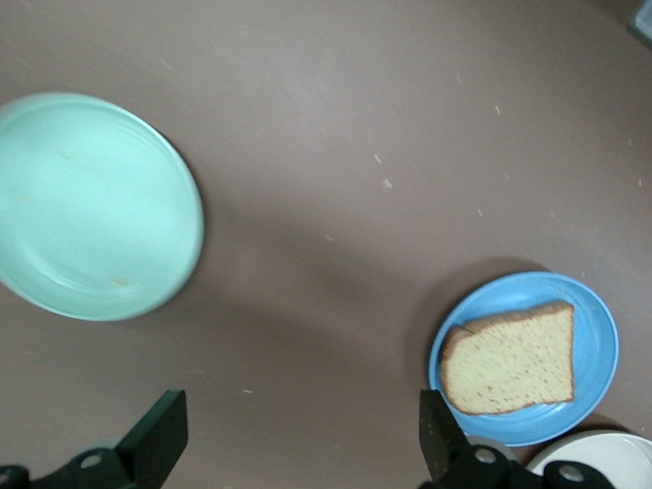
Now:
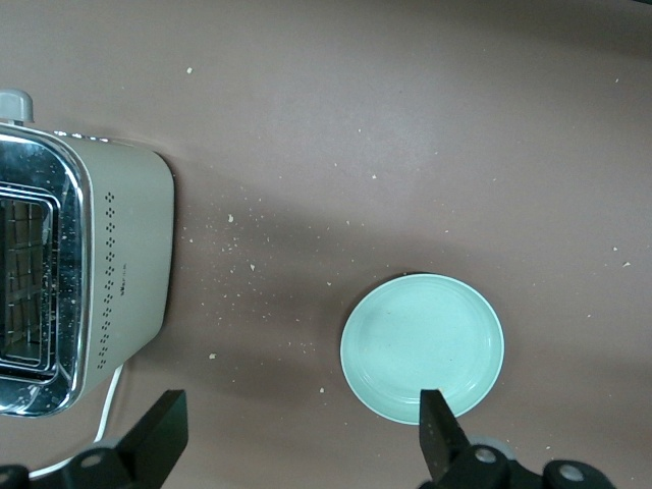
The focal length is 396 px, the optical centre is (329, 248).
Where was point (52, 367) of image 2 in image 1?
out of view
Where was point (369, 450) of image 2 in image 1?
[11, 340]
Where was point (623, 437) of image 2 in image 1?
[334, 395]
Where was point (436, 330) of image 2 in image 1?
[124, 197]
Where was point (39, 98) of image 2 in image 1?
out of view
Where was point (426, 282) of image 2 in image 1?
[116, 122]
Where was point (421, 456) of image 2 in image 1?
[82, 364]
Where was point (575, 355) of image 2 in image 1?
[299, 281]
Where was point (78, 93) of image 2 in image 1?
out of view
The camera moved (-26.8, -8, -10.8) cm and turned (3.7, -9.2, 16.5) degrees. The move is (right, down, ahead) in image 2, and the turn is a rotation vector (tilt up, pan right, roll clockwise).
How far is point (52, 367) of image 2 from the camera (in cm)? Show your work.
In image 1: out of view, so can't triangulate
Depth by eye ≈ 33.2 cm
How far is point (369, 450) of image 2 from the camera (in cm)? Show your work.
In image 1: (11, 340)
Lens distortion: small
Corrected for the turn = (11, 340) rotated by (-3.7, 9.2, -16.5) degrees = (136, 428)
Parallax in x = 136 − 369 = -233 px
Pixels from centre = 136 − 329 = -193 px
Depth = (focal length × move right − pixels from centre × move ahead) / parallax = (396 × (-26.8) − (-193) × (-10.8)) / (-233) = (-10612.8 − 2084.4) / (-233) = -12697.2 / (-233) = 54.5 cm
